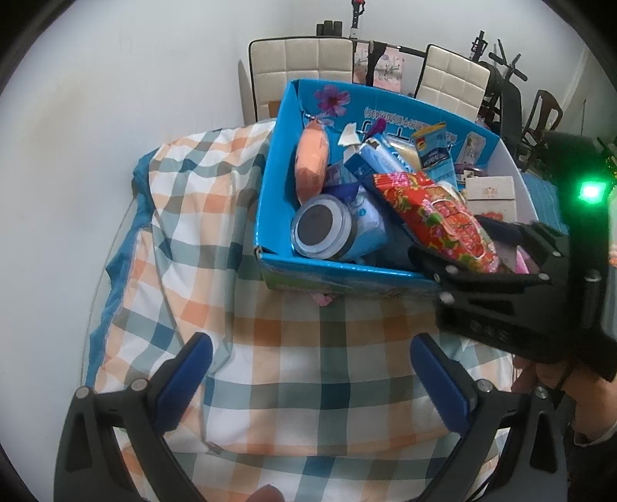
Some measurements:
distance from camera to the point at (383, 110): 261 mm
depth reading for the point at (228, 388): 220 mm
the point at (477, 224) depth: 172 mm
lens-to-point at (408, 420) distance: 207 mm
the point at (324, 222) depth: 189 mm
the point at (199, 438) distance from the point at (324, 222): 268 mm
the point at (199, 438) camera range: 192 mm
